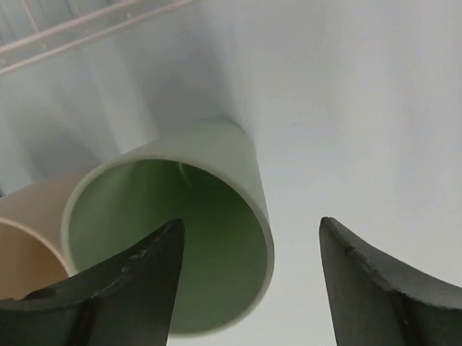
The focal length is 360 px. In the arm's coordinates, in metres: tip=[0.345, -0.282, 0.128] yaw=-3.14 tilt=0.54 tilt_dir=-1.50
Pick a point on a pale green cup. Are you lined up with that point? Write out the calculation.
Pale green cup: at (195, 176)
Where the gripper would land: (259, 154)
Error right in the image ≈ -0.048 m
Error up in the image ≈ -0.017 m
Image right, in the arm's axes = (cos(yaw), sin(yaw)) = (cos(-3.14), sin(-3.14)) = (-1.000, -0.002)
Image up, in the arm's axes = (-sin(yaw), cos(yaw)) = (0.002, -1.000)
Move = error right · image right + error up · image up = -0.048 · (-1.000, -0.002) + (-0.017) · (0.002, -1.000) = (0.048, 0.017) m
Goal = tip + move = (0.345, -0.282) + (0.048, 0.017) = (0.393, -0.265) m
Distance to move = √(0.048² + 0.017²) = 0.051 m
Lined up (within 0.02 m)? 0.051 ≥ 0.02, so no
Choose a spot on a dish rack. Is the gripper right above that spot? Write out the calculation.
Dish rack: at (26, 11)
Where the gripper would land: (259, 154)
Error right in the image ≈ -0.151 m
Error up in the image ≈ 0.095 m
Image right, in the arm's axes = (cos(yaw), sin(yaw)) = (cos(-3.14), sin(-3.14)) = (-1.000, -0.002)
Image up, in the arm's axes = (-sin(yaw), cos(yaw)) = (0.002, -1.000)
Move = error right · image right + error up · image up = -0.151 · (-1.000, -0.002) + 0.095 · (0.002, -1.000) = (0.151, -0.095) m
Goal = tip + move = (0.345, -0.282) + (0.151, -0.095) = (0.496, -0.377) m
Distance to move = √(0.151² + (-0.095)²) = 0.178 m
Lined up (within 0.02 m)? 0.178 ≥ 0.02, so no
